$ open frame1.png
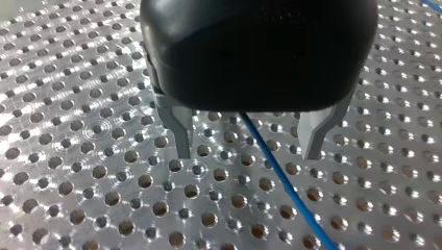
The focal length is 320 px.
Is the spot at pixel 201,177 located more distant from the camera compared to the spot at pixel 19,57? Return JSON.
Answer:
{"result": false}
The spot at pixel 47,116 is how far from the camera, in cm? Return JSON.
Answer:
{"result_cm": 21.2}
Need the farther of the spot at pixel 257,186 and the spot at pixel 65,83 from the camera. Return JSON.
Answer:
{"result": "spot at pixel 65,83"}
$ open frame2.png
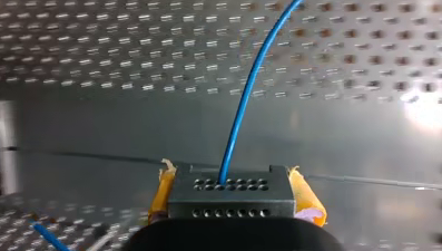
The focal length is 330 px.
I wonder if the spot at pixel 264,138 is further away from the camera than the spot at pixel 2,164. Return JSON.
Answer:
{"result": false}
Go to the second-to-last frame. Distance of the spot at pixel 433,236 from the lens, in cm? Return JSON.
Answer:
{"result_cm": 17.5}
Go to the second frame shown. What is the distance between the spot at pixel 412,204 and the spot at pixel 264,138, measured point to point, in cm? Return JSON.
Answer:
{"result_cm": 13.3}
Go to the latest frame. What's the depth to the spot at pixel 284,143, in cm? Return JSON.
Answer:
{"result_cm": 28.8}
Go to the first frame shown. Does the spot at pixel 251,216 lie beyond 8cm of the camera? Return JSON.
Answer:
{"result": true}
